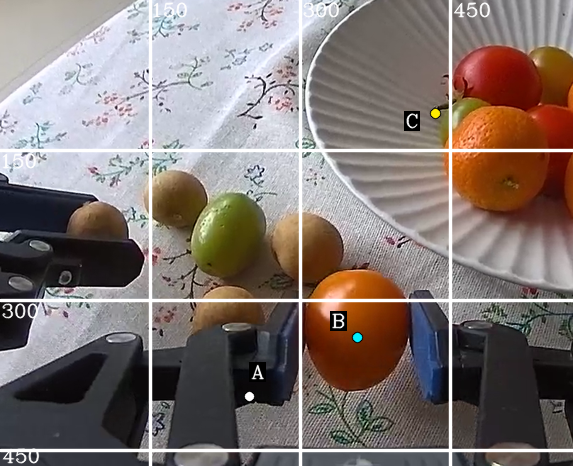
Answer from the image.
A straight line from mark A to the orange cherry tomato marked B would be 1.5 inches long.
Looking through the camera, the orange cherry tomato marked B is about 5.1 inches away.
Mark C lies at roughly 8.7 inches from the camera.
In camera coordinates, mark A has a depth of 3.9 inches.
